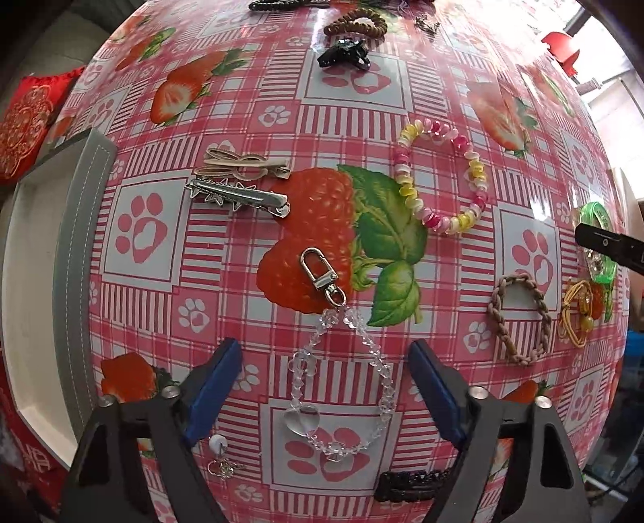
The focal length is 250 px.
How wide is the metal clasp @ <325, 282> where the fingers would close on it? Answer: Roughly 12 mm.
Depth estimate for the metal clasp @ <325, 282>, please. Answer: Roughly 116 mm.
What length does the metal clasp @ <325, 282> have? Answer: Roughly 33 mm.
